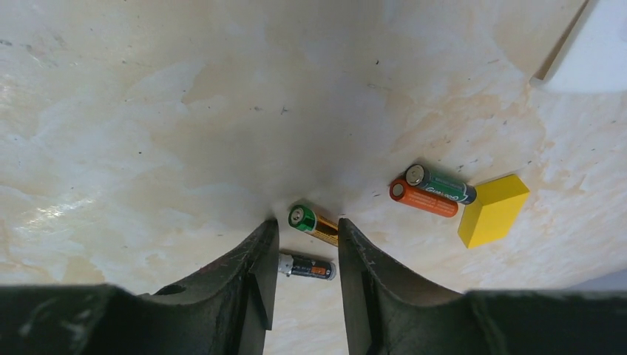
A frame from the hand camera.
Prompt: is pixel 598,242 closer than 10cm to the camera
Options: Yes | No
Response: No

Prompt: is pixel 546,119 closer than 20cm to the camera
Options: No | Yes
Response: Yes

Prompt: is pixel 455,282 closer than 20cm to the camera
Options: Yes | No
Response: No

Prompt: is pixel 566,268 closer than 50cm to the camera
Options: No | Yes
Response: Yes

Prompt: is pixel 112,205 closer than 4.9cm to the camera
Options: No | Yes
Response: No

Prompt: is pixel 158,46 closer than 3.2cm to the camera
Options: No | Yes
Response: No

